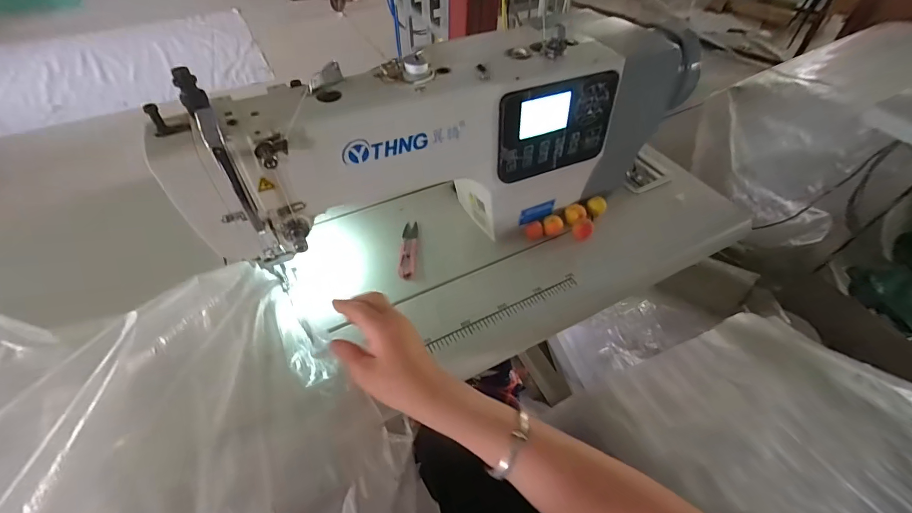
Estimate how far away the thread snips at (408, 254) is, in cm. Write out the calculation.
Edge pixels: (412, 222), (405, 280)
True span ≈ 7.8 cm
Span in the image = √((412 - 405)² + (280 - 222)²) = 58 px
Focal length ≈ 390 px
Distance from the camera = focal length × true span / span in the image = 390 × 7.8 / 58 = 52.4 cm
